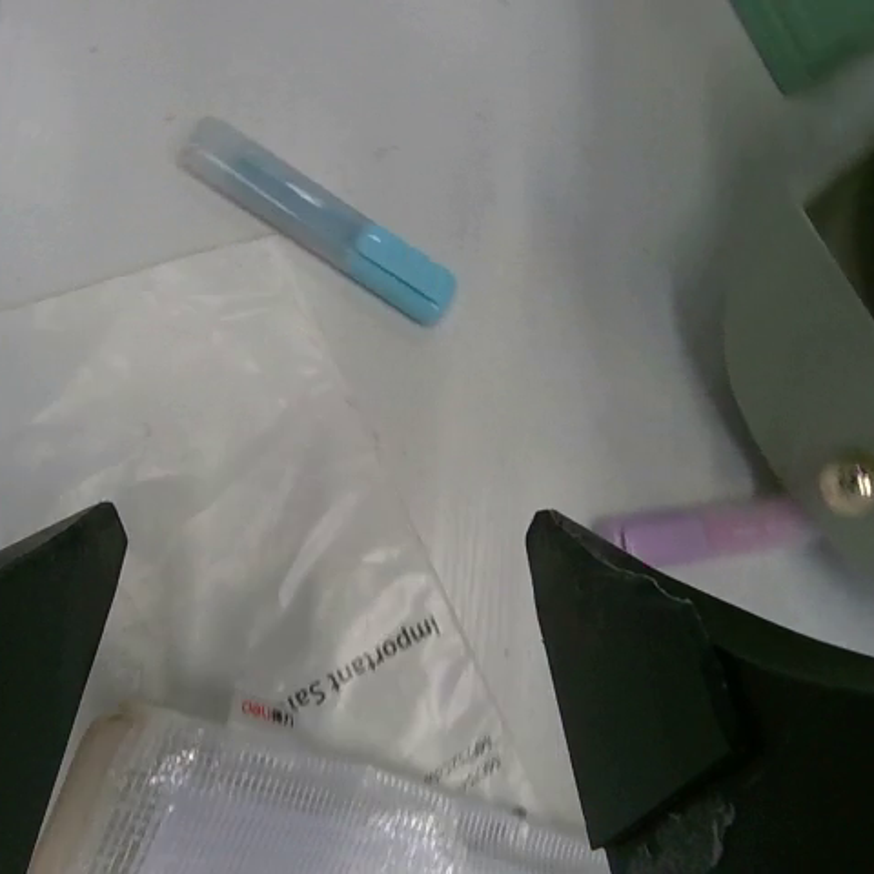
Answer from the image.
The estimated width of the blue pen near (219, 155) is 2.2 centimetres.
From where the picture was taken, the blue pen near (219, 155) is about 27.6 centimetres away.
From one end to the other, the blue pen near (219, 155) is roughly 11.9 centimetres.
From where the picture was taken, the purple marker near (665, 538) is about 29.2 centimetres away.
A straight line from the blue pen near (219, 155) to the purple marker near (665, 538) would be 23.6 centimetres long.
